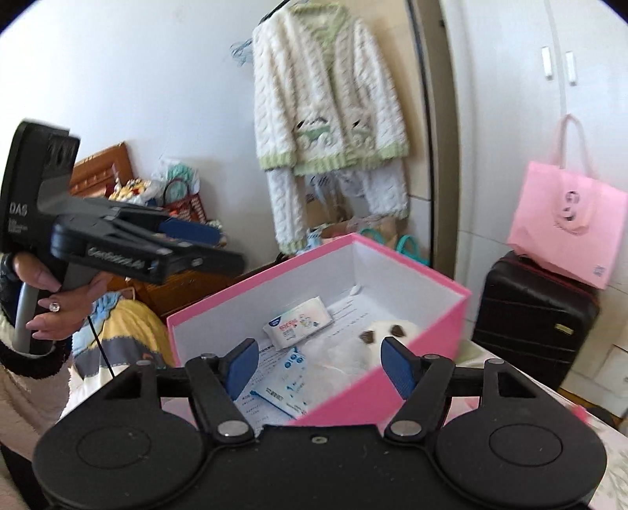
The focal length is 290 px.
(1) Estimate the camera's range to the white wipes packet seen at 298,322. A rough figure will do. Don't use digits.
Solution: sixteen inches
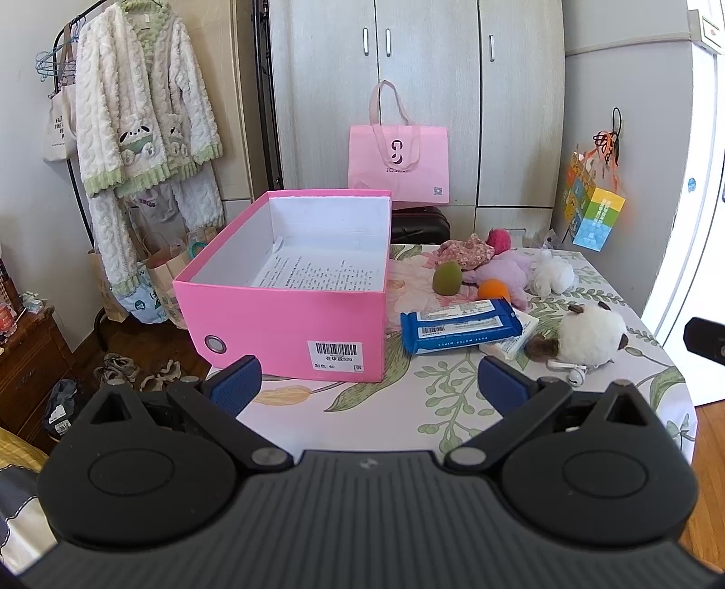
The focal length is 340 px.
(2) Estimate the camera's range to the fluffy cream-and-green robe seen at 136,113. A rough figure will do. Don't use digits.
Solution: twenty-nine inches
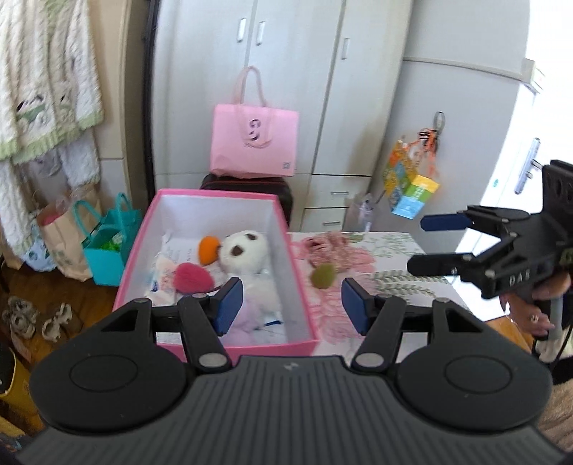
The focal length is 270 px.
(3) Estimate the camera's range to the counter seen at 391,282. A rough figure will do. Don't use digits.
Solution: nineteen inches
